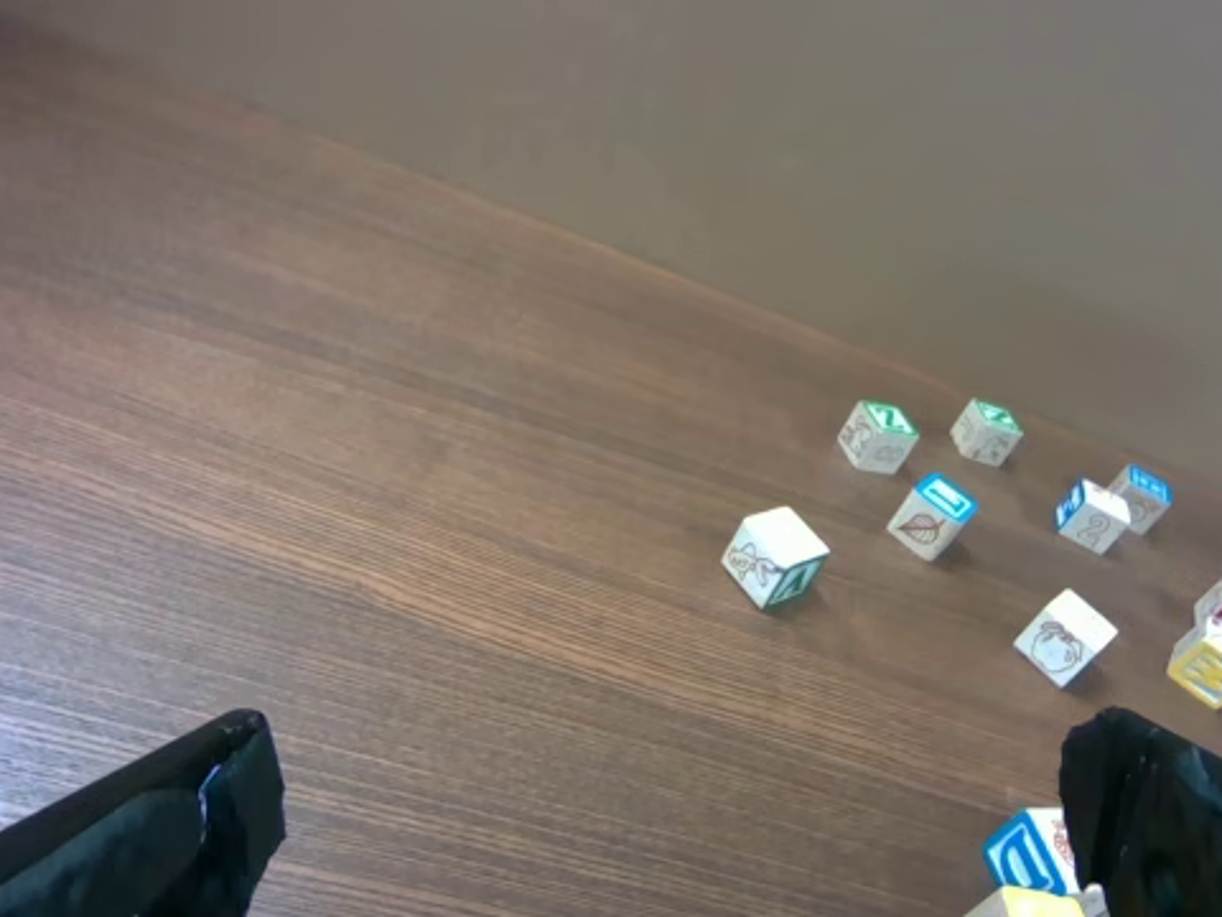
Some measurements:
From the image, the width of the plain white cube @ (777, 551) is estimated at 1.5 inches.
